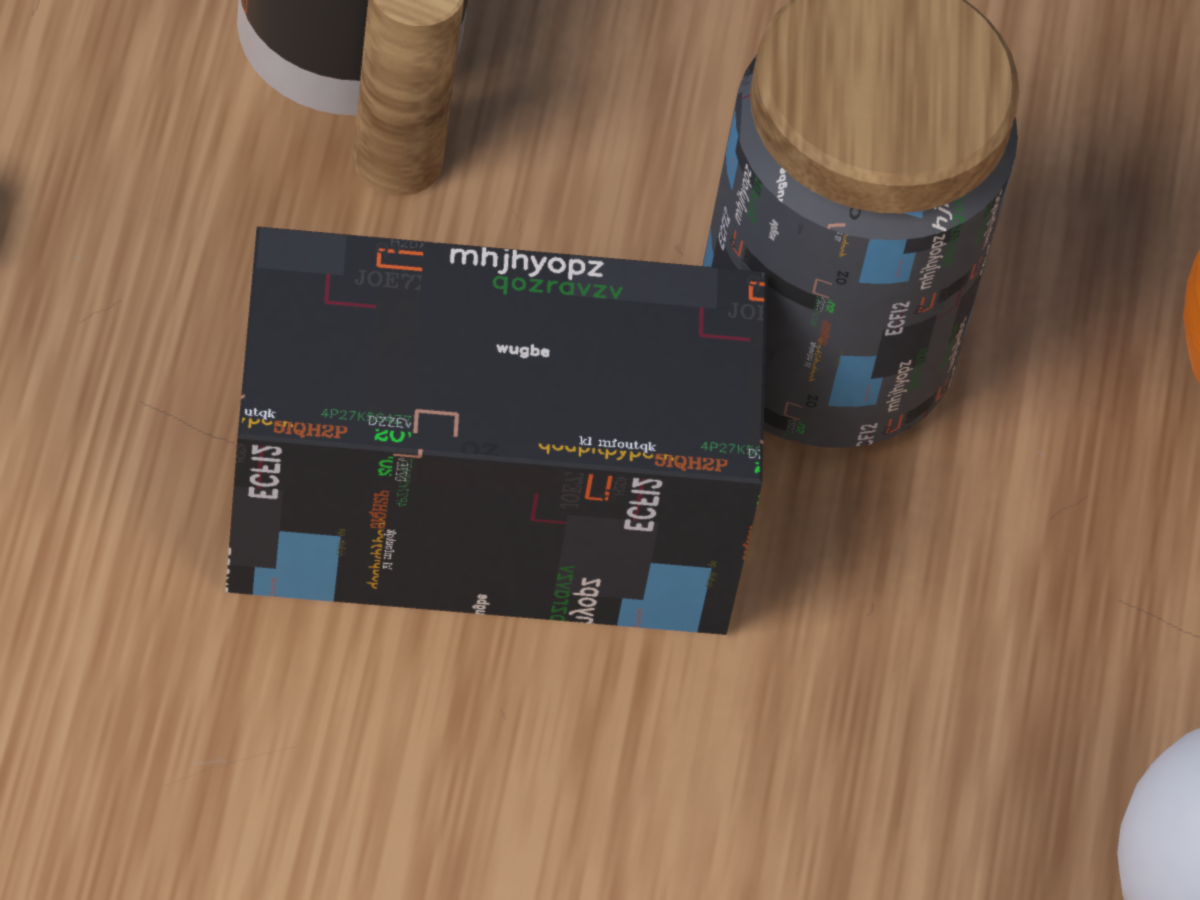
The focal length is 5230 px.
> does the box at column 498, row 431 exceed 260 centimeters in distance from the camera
no
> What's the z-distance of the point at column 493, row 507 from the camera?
123 centimeters
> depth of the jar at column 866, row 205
121 centimeters
